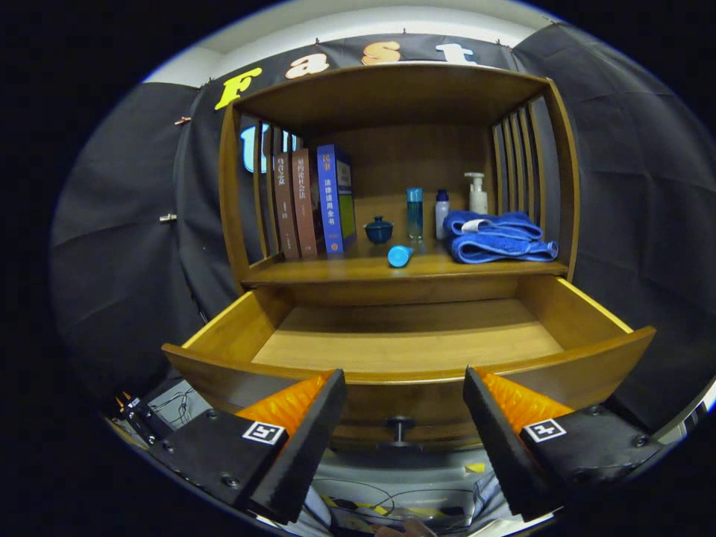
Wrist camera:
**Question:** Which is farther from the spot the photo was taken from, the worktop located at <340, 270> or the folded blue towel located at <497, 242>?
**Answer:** the worktop

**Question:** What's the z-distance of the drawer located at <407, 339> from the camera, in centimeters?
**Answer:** 35.0 centimeters

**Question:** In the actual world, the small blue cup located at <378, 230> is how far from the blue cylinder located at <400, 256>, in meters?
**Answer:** 0.210 meters

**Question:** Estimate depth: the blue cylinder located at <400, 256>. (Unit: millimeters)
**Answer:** 369 millimeters

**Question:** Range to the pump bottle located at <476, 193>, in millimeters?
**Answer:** 509 millimeters

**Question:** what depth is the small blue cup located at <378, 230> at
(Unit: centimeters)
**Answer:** 56.3 centimeters

